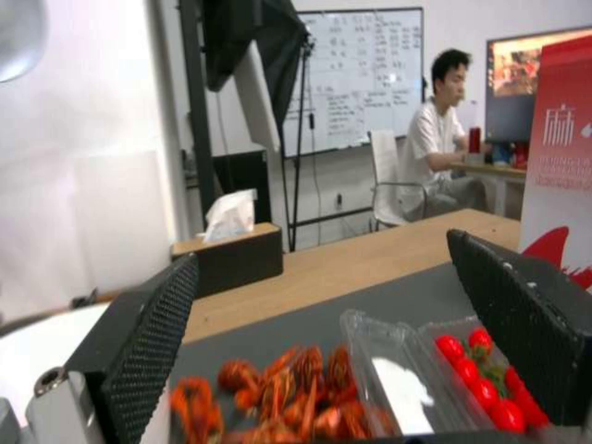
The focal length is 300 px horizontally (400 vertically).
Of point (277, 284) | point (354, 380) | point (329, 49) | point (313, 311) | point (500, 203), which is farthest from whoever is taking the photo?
point (329, 49)

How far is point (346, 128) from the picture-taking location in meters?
2.65

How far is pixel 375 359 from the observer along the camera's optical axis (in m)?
0.35

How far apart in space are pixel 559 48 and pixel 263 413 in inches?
21.65

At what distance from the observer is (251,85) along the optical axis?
48.77 inches

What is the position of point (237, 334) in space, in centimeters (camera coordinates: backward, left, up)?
(-48.5, 9.5, -13.2)

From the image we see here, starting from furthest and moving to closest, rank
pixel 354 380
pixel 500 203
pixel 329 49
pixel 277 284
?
pixel 329 49, pixel 500 203, pixel 277 284, pixel 354 380

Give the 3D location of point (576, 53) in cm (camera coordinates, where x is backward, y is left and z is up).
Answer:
(-41.1, -38.7, 17.8)

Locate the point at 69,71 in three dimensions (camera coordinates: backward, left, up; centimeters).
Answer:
(-56.0, 42.8, 21.9)

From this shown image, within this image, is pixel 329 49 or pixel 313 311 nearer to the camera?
pixel 313 311

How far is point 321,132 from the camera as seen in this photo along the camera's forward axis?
2593 millimetres

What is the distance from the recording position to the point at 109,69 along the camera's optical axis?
1.884 ft

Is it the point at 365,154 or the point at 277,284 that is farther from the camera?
the point at 365,154

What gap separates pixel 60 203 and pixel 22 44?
0.31 m

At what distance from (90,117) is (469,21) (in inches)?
130.35

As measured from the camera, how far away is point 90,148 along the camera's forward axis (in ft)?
1.95

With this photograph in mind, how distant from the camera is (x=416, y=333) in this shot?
39.2 centimetres

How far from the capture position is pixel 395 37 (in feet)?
8.64

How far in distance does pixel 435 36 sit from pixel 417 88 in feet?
1.32

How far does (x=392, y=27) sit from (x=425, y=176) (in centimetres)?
125.0

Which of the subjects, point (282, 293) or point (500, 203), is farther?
point (500, 203)

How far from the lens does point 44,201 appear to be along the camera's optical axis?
58.2 centimetres

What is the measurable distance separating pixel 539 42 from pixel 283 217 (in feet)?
6.54
